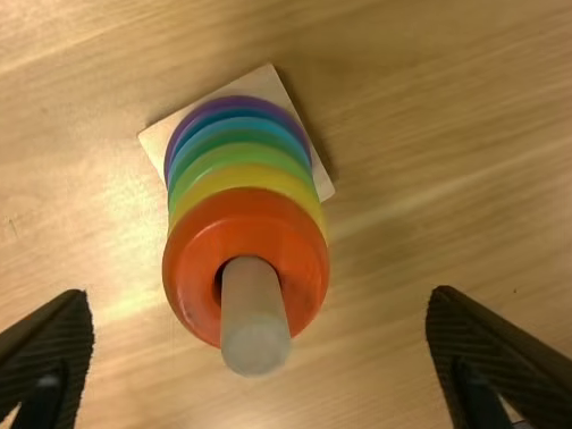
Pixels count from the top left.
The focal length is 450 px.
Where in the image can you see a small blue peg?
Not found.
